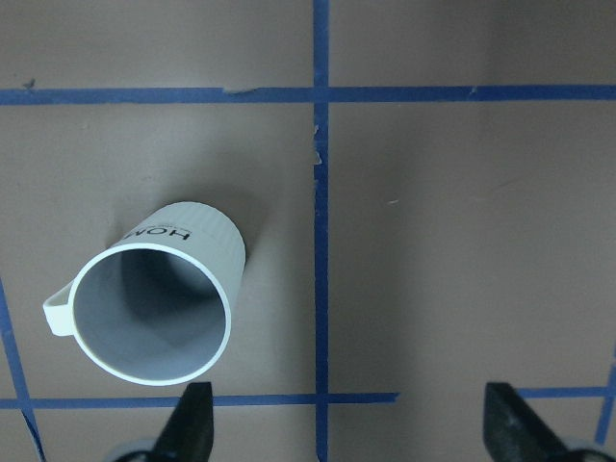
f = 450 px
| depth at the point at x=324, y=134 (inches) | 11.8 |
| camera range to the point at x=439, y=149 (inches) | 12.0 |
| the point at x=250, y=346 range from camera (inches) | 13.7 |
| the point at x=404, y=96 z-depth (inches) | 11.5 |
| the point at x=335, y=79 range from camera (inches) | 11.4 |
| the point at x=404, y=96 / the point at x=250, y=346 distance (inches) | 8.5 |
